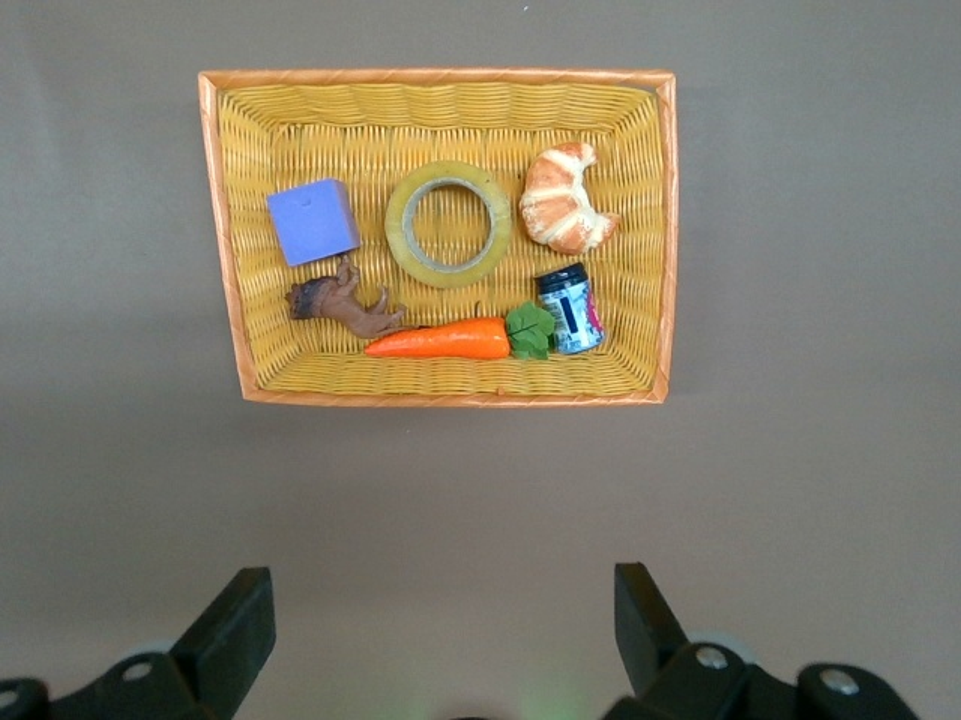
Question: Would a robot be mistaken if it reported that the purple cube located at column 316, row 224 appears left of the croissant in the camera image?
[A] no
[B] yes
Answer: [A] no

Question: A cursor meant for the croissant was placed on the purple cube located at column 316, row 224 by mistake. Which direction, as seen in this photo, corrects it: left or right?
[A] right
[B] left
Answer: [A] right

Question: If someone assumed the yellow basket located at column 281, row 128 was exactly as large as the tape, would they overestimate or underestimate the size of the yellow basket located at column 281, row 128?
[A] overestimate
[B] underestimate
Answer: [B] underestimate

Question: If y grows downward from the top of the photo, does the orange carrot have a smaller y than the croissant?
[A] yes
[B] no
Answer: [B] no

